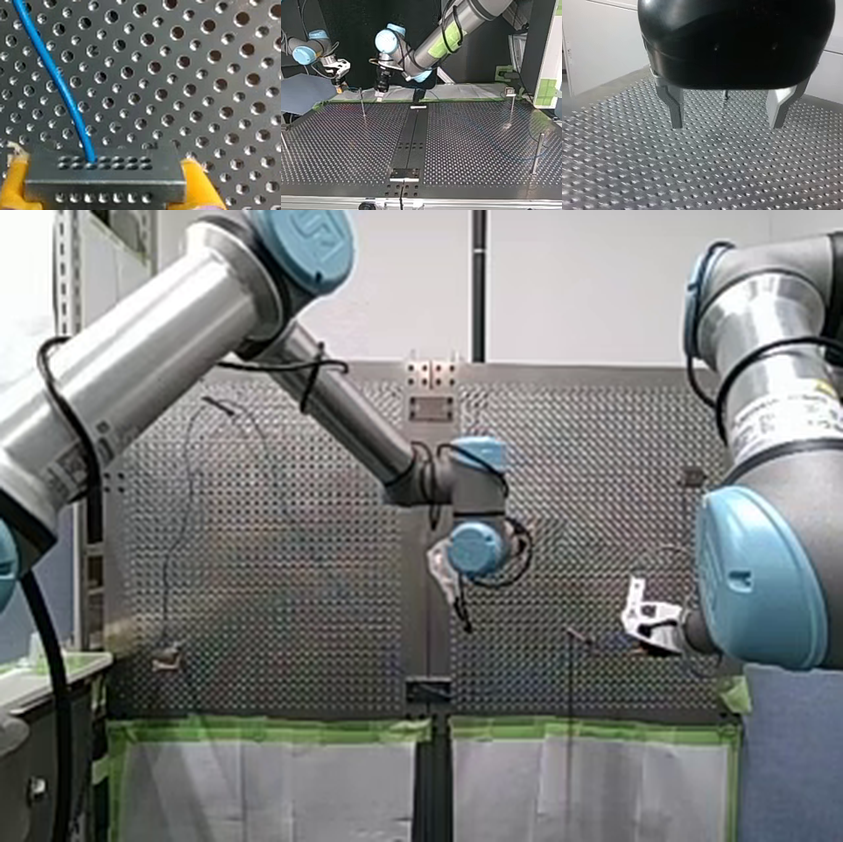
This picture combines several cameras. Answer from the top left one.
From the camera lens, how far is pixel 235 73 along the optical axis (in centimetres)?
29.8

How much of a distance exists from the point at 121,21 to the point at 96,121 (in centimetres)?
7.9

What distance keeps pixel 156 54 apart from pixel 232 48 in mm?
49

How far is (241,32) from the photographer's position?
287mm

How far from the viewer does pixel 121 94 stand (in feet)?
1.05

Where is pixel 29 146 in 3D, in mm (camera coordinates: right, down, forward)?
(-90, 34, 359)

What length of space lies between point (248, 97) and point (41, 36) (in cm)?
14.9

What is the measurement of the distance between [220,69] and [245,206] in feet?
0.35

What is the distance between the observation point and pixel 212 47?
0.966 feet

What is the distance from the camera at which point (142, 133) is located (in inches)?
13.00

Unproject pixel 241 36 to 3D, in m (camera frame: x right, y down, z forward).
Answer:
(0.062, -0.043, 0.288)

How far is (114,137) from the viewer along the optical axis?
0.34 metres

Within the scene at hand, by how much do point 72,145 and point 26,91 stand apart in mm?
55

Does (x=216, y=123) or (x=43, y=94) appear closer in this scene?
(x=216, y=123)

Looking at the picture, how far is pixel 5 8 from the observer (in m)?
0.31

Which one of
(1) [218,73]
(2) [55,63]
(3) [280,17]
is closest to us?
(3) [280,17]

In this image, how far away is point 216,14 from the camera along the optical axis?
286 mm

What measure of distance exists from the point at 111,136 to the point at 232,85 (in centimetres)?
9.6

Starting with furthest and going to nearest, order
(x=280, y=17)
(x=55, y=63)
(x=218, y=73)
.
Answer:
1. (x=55, y=63)
2. (x=218, y=73)
3. (x=280, y=17)

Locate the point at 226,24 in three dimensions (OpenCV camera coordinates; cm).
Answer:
(5.3, -5.0, 28.7)

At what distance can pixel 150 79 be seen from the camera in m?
0.31

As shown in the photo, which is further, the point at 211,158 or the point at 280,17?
the point at 211,158
